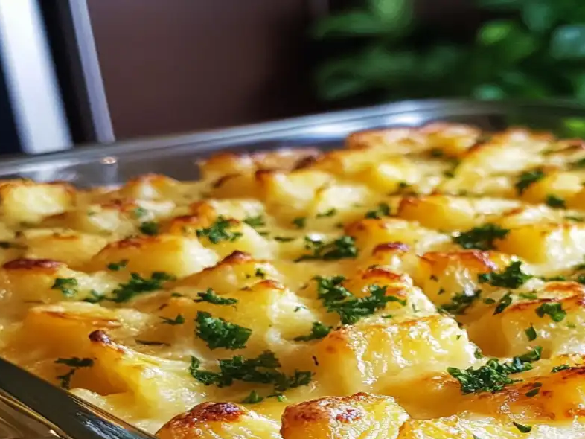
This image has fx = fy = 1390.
The physical length of the green herb flake seen at 494,373 comes to roughly 1.8 centimetres.
